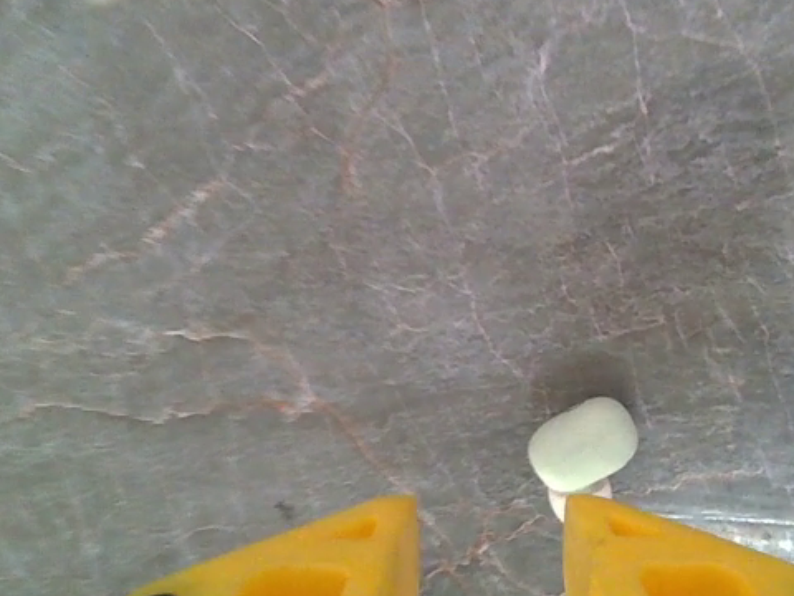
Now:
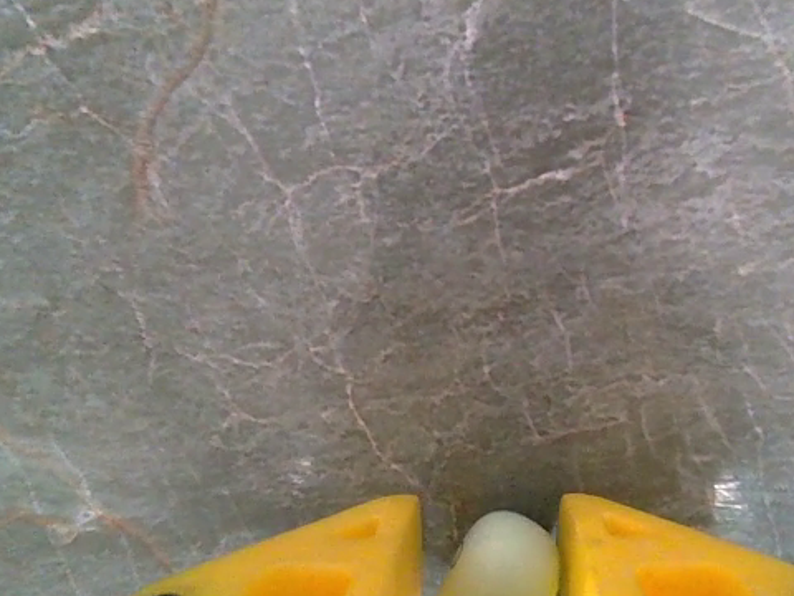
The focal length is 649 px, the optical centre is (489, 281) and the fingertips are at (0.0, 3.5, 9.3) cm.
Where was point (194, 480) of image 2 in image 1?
[372, 374]
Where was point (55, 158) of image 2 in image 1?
[297, 161]
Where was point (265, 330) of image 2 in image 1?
[419, 266]
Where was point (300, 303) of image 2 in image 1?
[441, 246]
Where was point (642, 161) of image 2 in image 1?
[661, 135]
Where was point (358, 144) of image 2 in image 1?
[475, 138]
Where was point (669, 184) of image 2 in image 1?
[680, 149]
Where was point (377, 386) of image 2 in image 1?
[491, 302]
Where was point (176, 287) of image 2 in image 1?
[364, 239]
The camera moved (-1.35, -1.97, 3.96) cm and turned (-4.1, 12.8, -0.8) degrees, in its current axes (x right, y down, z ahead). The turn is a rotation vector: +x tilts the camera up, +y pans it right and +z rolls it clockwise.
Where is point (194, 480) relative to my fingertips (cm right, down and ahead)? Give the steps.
Same point in image 1: (372, 374)
Lens distortion: small
Without the rotation = (372, 374) rotated by (4.1, -12.8, 0.8) degrees = (214, 329)
Shift in y = 329 - 480 = -151 px
Pixels from centre = 329 - 281 = 48 px
Depth = (focal length * move down - pixels from centre * move ahead) / shift = (649 * (-1.97) - 48 * 3.96) / (-151) = (-1278.53 - 190.08) / (-151) = -1468.61 / (-151) = 9.7 cm
Right of the camera = (x - centre x) * depth / focal length = (194 - 489) * 9.7 / 649 = -4.4 cm
Down from the camera = (y - centre y) * depth / focal length = (480 - 281) * 9.7 / 649 = 3.0 cm
From the fingertips = (right, down, depth) - fingertips = (-4.4, 3.0, 9.7) - (0.0, 3.5, 9.3) = (-4.4, -0.5, 0.4) cm
Between the fingers? maybe
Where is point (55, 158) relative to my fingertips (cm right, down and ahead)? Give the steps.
Same point in image 1: (297, 161)
Lens distortion: small
Without the rotation = (297, 161) rotated by (4.1, -12.8, 0.8) degrees = (122, 93)
Shift in x = 122 - 55 = 67 px
Pixels from centre = 122 - 489 = -367 px
Depth = (focal length * move right - pixels from centre * move ahead) / shift = (649 * (-1.35) - (-367) * 3.96) / 67 = (-876.15 - (-1453.32)) / 67 = 577.17 / 67 = 8.6 cm
Right of the camera = (x - centre x) * depth / focal length = (55 - 489) * 8.6 / 649 = -5.8 cm
Down from the camera = (y - centre y) * depth / focal length = (158 - 281) * 8.6 / 649 = -1.6 cm
From the fingertips = (right, down, depth) - fingertips = (-5.8, -1.6, 8.6) - (0.0, 3.5, 9.3) = (-5.8, -5.1, -0.7) cm
Between the fingers? no
